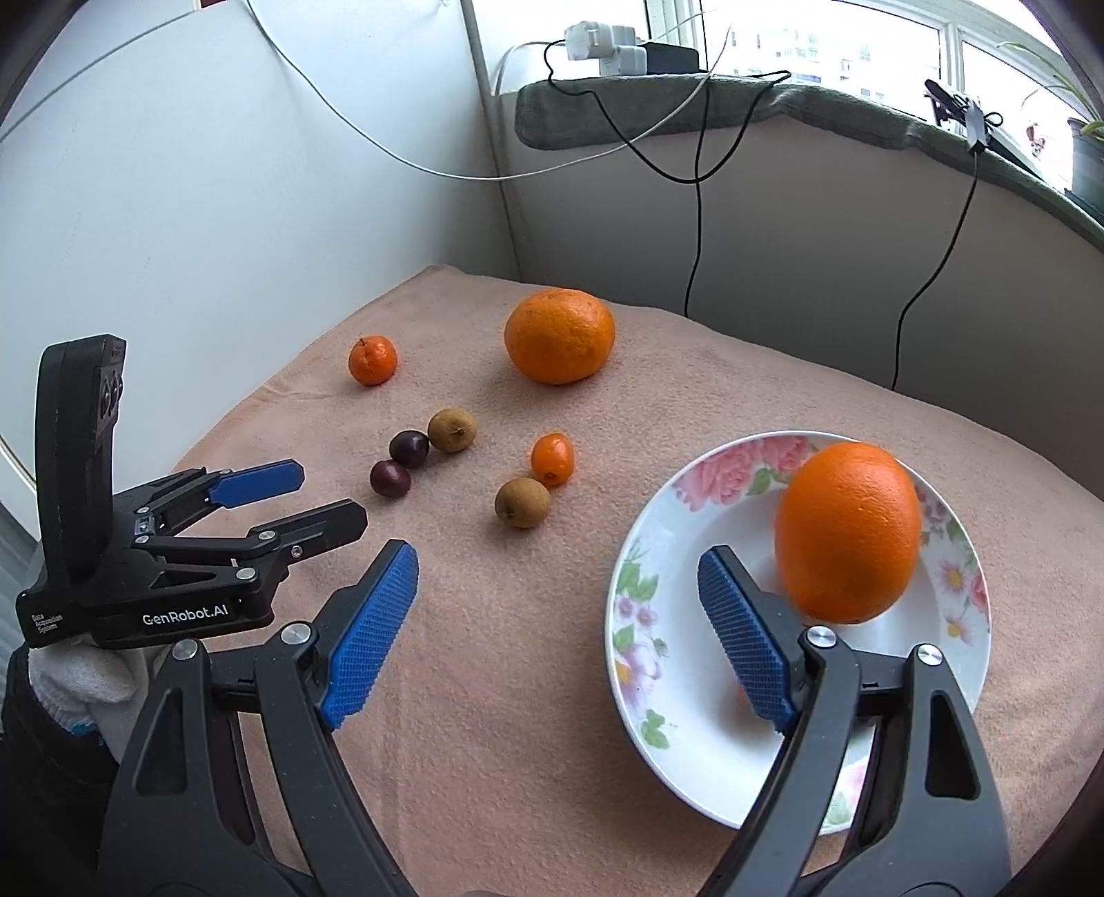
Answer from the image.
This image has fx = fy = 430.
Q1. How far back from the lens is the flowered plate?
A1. 124 millimetres

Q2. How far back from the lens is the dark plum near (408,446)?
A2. 239 millimetres

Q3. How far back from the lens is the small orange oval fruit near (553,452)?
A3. 217 millimetres

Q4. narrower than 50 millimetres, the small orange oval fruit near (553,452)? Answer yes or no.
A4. Yes

